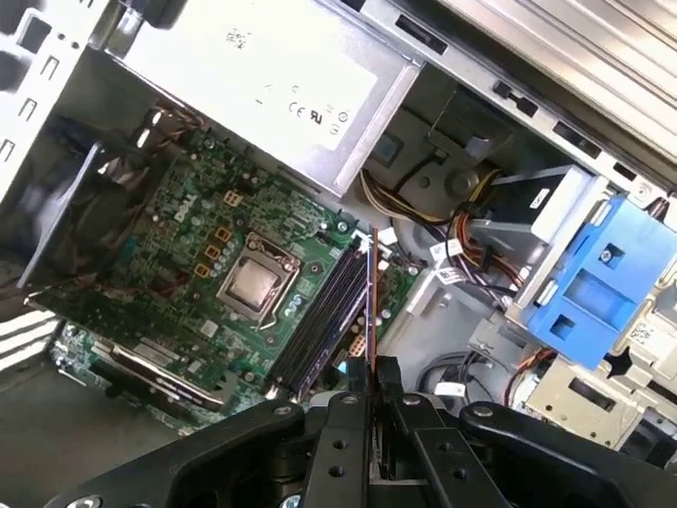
more distant of point (413, 243) / point (352, 75):
Point (413, 243).
estimated depth of point (284, 386):
0.37 meters.
which nearer point (425, 419) or point (136, 211):
Point (425, 419).
depth to point (524, 232):
0.23 meters.
point (261, 166) camera distance:
0.36 meters.
3D distance between point (425, 419) and point (524, 232):
0.15 meters.
